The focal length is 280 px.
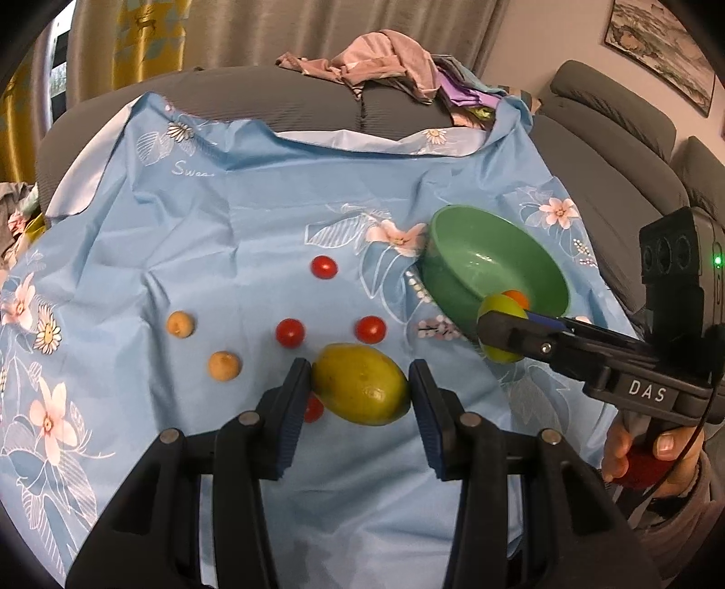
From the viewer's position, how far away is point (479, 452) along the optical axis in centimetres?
6.1

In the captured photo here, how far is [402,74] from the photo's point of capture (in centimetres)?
48.2

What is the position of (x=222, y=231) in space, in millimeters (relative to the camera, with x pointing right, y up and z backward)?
(-168, 78, -295)

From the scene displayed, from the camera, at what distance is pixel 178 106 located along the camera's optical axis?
12.78 inches

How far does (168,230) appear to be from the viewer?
301 millimetres

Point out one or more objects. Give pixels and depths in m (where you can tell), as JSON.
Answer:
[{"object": "green bowl", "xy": [453, 236], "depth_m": 0.373}, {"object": "blue floral cloth", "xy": [227, 236], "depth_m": 0.289}, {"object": "yellow-green fruit", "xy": [361, 390], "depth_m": 0.102}, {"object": "grey sofa", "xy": [603, 150]}]

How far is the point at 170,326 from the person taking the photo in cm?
21.1

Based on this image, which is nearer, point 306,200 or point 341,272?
point 341,272

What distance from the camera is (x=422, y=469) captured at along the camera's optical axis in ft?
0.558

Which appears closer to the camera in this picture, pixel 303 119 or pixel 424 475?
pixel 424 475

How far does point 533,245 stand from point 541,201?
1.325 feet

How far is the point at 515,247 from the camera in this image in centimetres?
37.2

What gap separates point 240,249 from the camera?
0.281m

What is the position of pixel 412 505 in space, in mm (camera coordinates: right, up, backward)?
(37, -158, -164)

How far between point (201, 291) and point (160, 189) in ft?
0.842

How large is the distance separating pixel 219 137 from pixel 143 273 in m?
0.300

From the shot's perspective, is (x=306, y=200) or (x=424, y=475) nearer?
(x=424, y=475)

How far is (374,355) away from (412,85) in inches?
26.82
